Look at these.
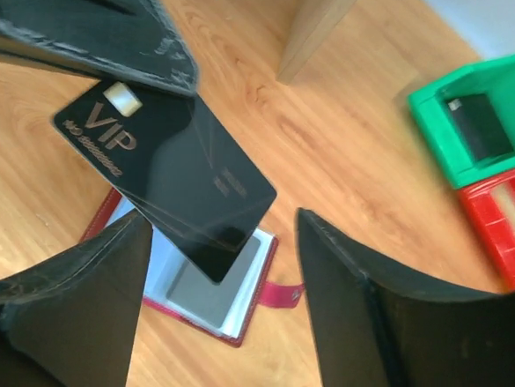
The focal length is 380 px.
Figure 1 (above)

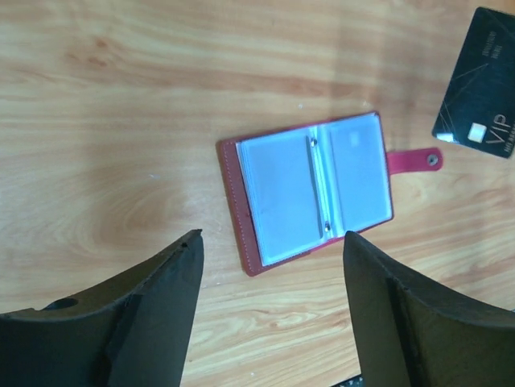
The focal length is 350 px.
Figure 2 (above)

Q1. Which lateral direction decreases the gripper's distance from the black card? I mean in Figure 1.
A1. Left

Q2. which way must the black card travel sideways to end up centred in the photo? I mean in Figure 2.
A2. Left

